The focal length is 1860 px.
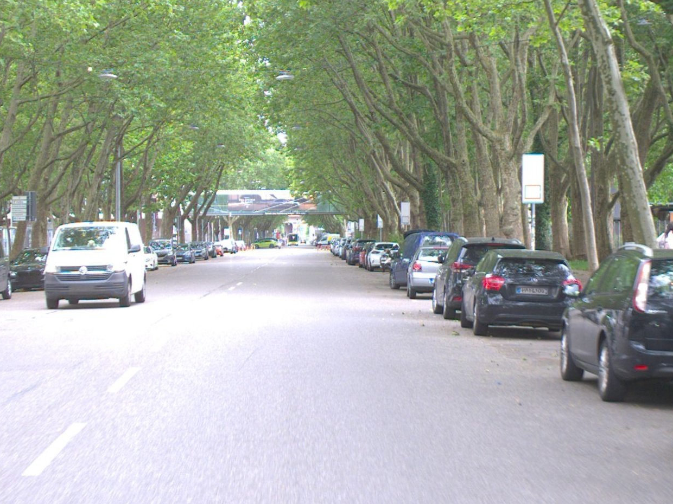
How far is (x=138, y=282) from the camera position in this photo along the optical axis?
4157 centimetres

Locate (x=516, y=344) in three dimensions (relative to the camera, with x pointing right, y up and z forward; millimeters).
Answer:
(2593, -1332, 26788)

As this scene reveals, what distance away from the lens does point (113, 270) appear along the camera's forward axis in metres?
41.5

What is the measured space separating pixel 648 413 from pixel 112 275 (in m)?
25.8

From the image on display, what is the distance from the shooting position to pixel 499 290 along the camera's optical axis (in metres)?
30.0

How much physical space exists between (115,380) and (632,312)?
5276mm

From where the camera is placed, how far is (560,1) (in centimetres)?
4824

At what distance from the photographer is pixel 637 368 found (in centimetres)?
1762

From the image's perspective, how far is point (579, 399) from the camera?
18.0 meters

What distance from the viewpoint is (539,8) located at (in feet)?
160

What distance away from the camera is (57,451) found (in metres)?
13.0

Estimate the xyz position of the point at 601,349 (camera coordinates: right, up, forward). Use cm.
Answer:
(273, -101, 1921)

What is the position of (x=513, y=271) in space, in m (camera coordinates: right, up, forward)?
(2.82, -0.32, 29.79)

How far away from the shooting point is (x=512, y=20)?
50.5m
